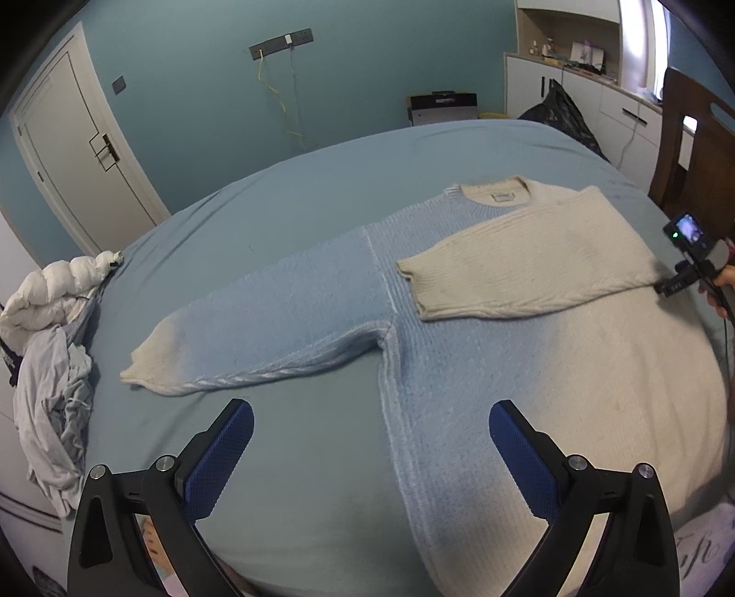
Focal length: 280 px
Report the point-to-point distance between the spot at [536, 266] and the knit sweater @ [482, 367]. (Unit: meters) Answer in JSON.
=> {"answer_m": 0.193}
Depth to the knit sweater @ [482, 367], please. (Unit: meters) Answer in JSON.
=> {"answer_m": 0.313}
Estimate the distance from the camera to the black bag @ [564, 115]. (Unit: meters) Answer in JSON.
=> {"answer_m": 0.865}
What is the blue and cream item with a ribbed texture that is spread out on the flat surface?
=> It is a knit sweater.
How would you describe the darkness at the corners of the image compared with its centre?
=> The corners of the image are noticeably darker than its centre.
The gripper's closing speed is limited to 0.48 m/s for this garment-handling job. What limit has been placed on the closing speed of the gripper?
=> The closing speed of the gripper is limited to 0.48 m/s.
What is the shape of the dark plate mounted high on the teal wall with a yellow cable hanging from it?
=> The plate is a long, narrow rectangle.
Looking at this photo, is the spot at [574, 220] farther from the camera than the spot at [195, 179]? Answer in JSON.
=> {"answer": false}
